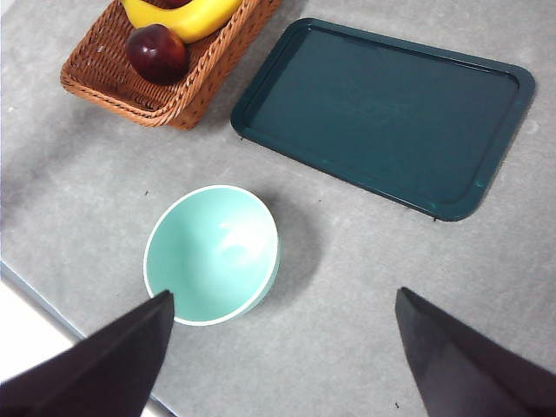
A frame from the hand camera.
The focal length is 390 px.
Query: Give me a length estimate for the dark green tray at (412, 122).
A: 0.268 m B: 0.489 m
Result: A
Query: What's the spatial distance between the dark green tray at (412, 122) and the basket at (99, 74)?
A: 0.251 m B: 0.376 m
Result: B
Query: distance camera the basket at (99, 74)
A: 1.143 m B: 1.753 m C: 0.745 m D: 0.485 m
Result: D
